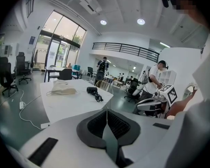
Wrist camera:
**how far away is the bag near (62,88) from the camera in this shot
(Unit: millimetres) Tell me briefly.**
The bag near (62,88) sits 446 millimetres from the camera.

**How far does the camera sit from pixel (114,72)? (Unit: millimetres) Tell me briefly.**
From the lens, pixel (114,72) is about 6212 millimetres away.

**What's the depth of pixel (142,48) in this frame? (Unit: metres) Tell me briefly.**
Pixel (142,48) has a depth from the camera of 3.121 metres.

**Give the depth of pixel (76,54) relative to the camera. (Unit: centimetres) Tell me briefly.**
Measured from the camera, pixel (76,54) is 432.9 centimetres away.

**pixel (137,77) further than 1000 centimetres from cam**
nope

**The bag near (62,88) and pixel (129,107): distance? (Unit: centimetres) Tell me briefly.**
The real-world distance between the bag near (62,88) and pixel (129,107) is approximately 222.4 centimetres.

